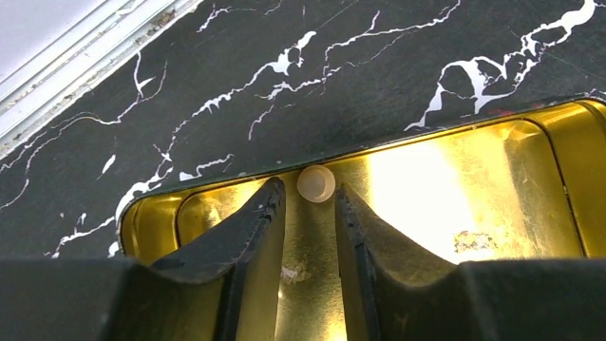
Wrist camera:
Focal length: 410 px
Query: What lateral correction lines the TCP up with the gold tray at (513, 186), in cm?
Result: Right: 8.8 cm
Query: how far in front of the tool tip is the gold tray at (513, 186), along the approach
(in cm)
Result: 1.5 cm
